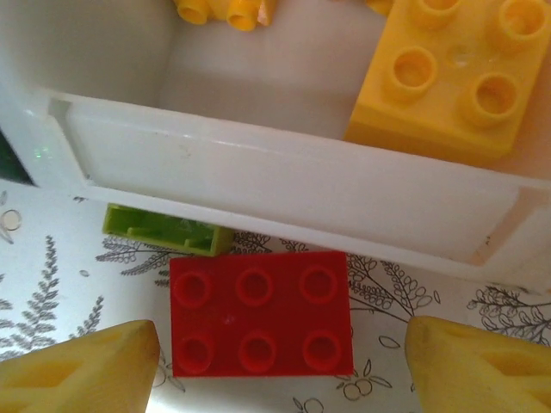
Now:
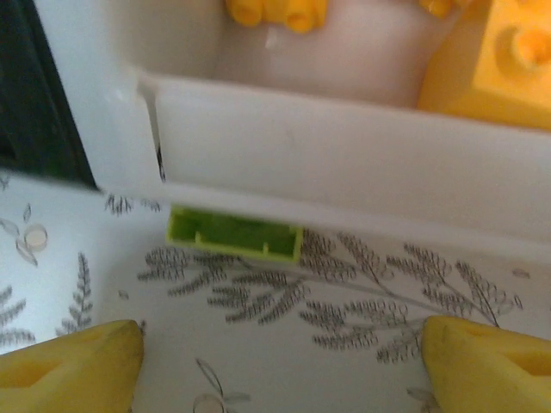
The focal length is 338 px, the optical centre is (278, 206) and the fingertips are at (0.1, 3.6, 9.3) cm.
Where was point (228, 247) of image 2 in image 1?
[156, 240]
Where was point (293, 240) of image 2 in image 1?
[212, 237]
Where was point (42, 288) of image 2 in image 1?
[17, 264]
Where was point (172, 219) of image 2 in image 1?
[109, 214]
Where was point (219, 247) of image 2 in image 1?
[148, 240]
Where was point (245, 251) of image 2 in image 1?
[169, 244]
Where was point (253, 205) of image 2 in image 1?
[167, 206]
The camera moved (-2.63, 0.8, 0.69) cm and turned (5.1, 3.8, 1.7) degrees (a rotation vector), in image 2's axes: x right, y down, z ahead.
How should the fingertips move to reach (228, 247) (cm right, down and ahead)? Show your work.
In image 1: (156, 240)
Lens distortion: small
Without the rotation = (156, 240) rotated by (-5.1, -3.8, -1.7) degrees = (130, 276)
Parallax in x = 130 - 228 = -98 px
Pixels from centre = 130 - 278 = -148 px
Depth = (focal length · move right - pixels from centre · move ahead) / parallax = (338 · (-2.63) - (-148) · 0.69) / (-98) = (-888.94 - (-102.12)) / (-98) = -786.82 / (-98) = 8.0 cm
Right of the camera = (x - centre x) · depth / focal length = (228 - 278) · 8.0 / 338 = -1.2 cm
Down from the camera = (y - centre y) · depth / focal length = (247 - 206) · 8.0 / 338 = 1.0 cm
Offset = (right, down, depth) - fingertips = (-1.2, 1.0, 8.0) - (0.1, 3.6, 9.3) = (-1.3, -2.6, -1.3) cm
Between the fingers? no
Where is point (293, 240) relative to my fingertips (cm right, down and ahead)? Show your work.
In image 1: (212, 237)
Lens distortion: small
Without the rotation = (212, 237) rotated by (-5.1, -3.8, -1.7) degrees = (189, 271)
Parallax in x = 189 - 293 = -104 px
Pixels from centre = 189 - 278 = -89 px
Depth = (focal length · move right - pixels from centre · move ahead) / parallax = (338 · (-2.63) - (-89) · 0.69) / (-104) = (-888.94 - (-61.41)) / (-104) = -827.53 / (-104) = 8.0 cm
Right of the camera = (x - centre x) · depth / focal length = (293 - 278) · 8.0 / 338 = 0.4 cm
Down from the camera = (y - centre y) · depth / focal length = (240 - 206) · 8.0 / 338 = 0.8 cm
Offset = (right, down, depth) - fingertips = (0.4, 0.8, 8.0) - (0.1, 3.6, 9.3) = (0.3, -2.8, -1.3) cm
Between the fingers? no
